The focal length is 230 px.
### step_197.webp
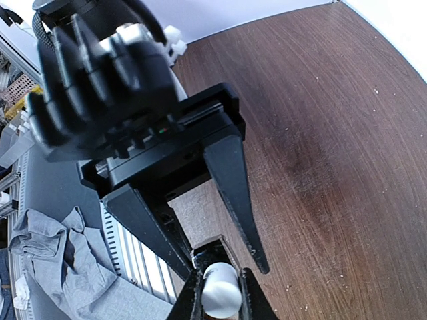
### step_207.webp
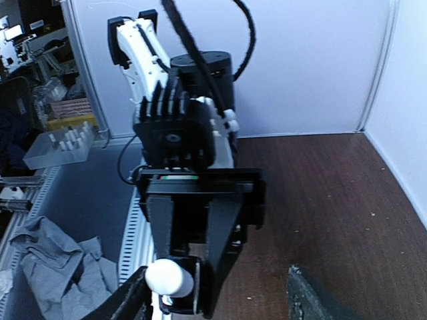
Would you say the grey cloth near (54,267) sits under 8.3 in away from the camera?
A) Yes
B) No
B
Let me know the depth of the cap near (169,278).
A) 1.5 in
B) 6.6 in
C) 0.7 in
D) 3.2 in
D
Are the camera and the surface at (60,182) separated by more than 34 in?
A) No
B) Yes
A
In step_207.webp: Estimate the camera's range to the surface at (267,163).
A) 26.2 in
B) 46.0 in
A
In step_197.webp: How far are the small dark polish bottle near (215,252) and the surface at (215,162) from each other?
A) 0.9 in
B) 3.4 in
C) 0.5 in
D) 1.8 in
D
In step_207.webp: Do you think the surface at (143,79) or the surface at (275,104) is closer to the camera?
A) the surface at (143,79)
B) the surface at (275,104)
A
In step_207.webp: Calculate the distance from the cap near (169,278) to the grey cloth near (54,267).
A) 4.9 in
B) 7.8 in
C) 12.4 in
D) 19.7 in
D
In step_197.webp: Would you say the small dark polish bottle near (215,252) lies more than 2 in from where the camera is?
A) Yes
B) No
A
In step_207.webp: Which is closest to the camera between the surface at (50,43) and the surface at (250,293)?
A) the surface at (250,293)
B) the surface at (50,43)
A
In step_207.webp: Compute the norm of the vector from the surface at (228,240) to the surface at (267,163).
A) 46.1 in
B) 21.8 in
B
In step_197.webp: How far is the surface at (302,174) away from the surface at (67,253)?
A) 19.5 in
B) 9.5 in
A
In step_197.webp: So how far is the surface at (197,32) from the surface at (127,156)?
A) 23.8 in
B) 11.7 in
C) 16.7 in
A
